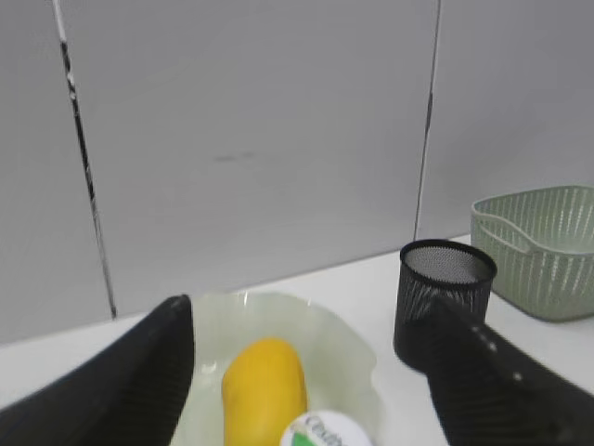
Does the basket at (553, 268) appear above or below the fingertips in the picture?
Above.
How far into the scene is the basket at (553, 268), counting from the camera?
0.45 metres.
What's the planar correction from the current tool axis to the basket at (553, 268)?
0.24 metres right / 0.14 metres down.
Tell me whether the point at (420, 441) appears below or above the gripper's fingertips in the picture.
Below.
